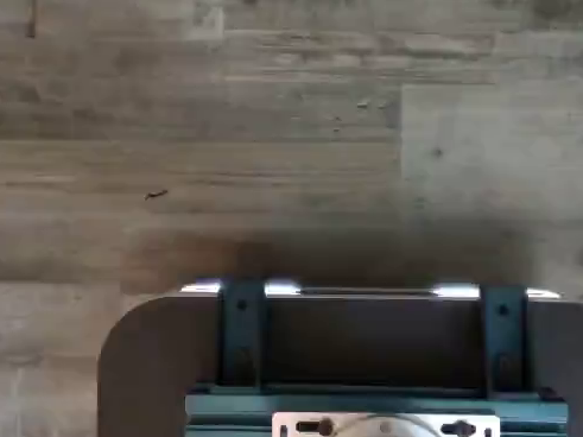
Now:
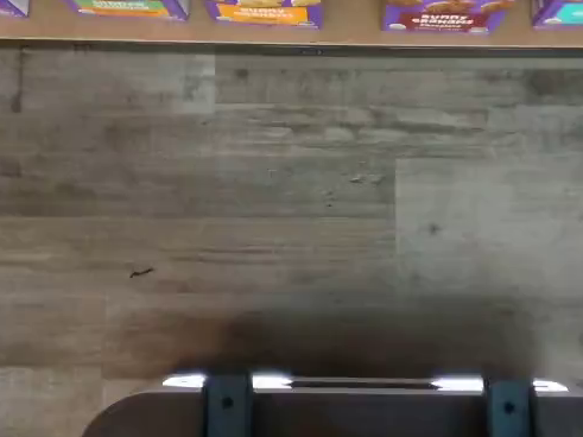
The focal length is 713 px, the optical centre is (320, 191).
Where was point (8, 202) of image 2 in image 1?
[26, 126]
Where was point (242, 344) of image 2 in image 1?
[254, 263]
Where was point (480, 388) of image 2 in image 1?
[476, 295]
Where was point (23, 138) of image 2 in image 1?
[38, 63]
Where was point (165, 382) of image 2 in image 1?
[183, 289]
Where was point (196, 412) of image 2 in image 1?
[213, 315]
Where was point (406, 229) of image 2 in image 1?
[411, 153]
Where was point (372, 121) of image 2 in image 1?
[379, 48]
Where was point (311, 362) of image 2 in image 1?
[319, 280]
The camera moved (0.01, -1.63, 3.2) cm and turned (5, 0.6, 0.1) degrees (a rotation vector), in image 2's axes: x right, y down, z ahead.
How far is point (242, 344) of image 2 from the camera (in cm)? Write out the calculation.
Same point in image 1: (254, 263)
Lens distortion: small
With the camera's turn undone = (254, 263) rotated by (-5, -0.6, -0.1) degrees = (246, 327)
Disparity in y = 327 - 344 = -17 px
Pixels from centre = 327 - 191 = 136 px
Depth = (focal length * move down - pixels from centre * move ahead) / disparity = (713 * (-1.63) - 136 * 3.2) / (-17) = (-1162.19 - 435.2) / (-17) = -1597.39 / (-17) = 94.0 cm
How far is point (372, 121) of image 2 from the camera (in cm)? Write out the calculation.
Same point in image 1: (379, 48)
Lens distortion: small
With the camera's turn undone = (379, 48) rotated by (-5, -0.6, -0.1) degrees = (371, 112)
Disparity in y = 112 - 121 = -9 px, too small to triangulate
Estimated depth ~ 97.4 cm
